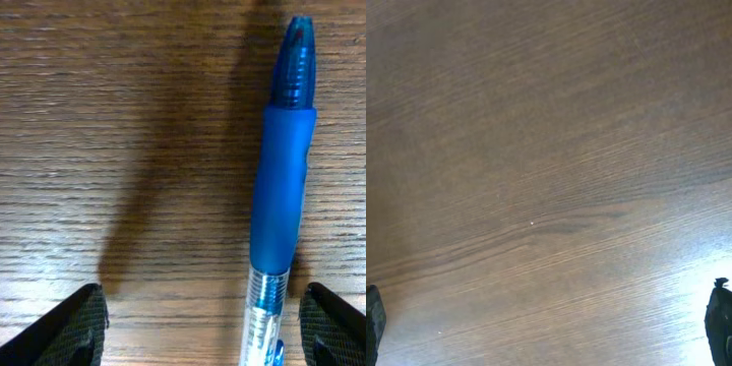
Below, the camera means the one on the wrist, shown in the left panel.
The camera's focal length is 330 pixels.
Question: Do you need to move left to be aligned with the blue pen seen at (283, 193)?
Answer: nope

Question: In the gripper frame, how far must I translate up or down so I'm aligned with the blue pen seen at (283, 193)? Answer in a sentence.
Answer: In the gripper's frame, the blue pen seen at (283, 193) sits relative to its pointing line, up or down, at 38 mm up.

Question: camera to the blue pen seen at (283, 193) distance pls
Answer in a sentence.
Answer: The blue pen seen at (283, 193) is at a depth of 73 mm.

